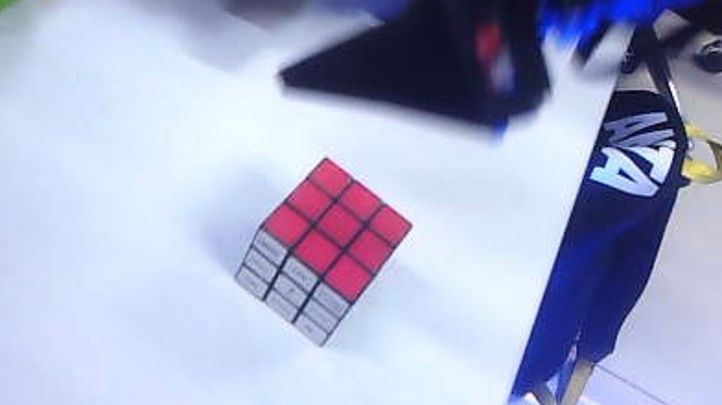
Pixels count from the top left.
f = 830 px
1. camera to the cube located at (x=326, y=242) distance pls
That's 39 cm.
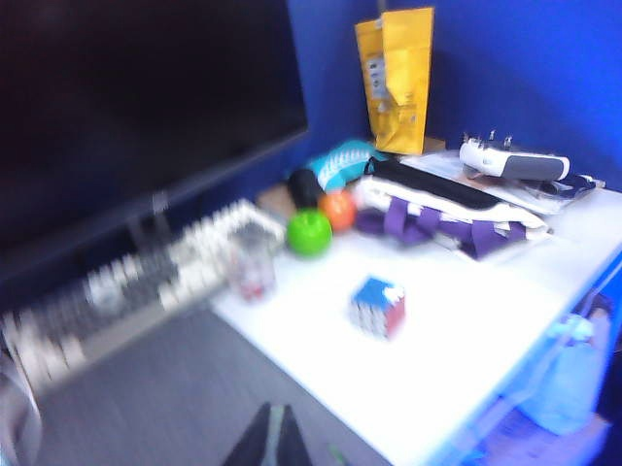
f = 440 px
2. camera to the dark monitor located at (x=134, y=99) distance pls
That's 58 cm.
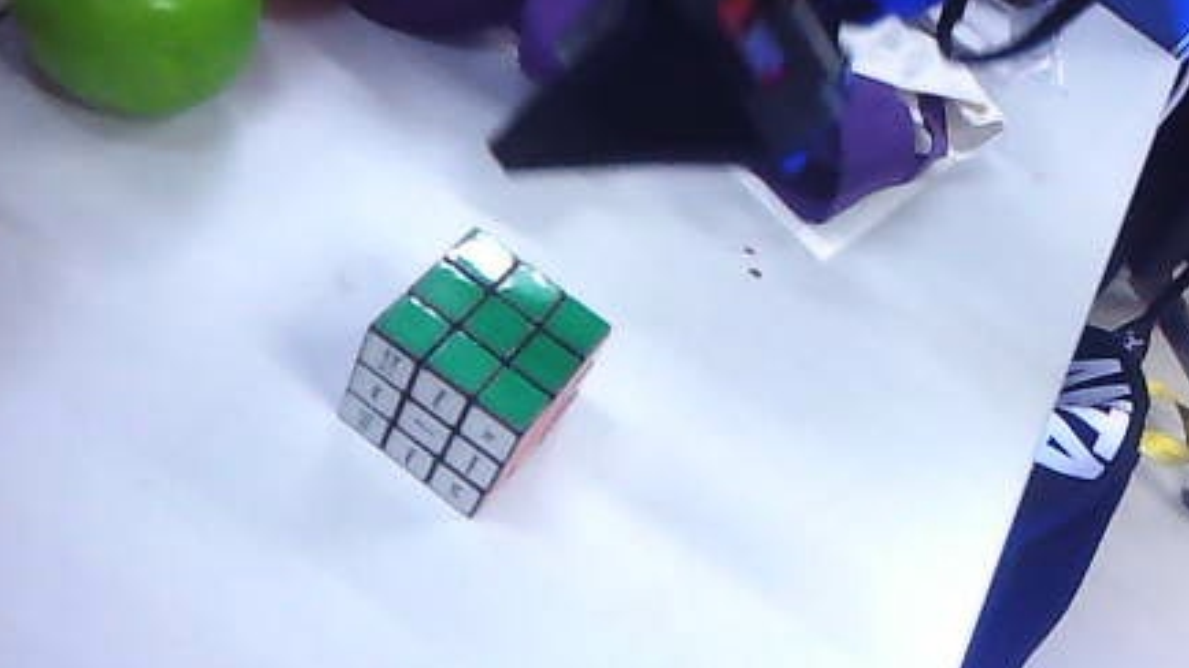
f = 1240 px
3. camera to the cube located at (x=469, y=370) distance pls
That's 38 cm.
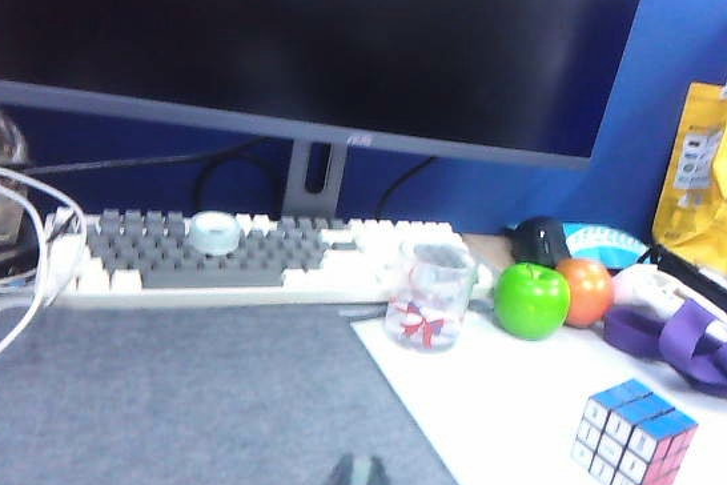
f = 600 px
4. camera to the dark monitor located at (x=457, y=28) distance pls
That's 59 cm.
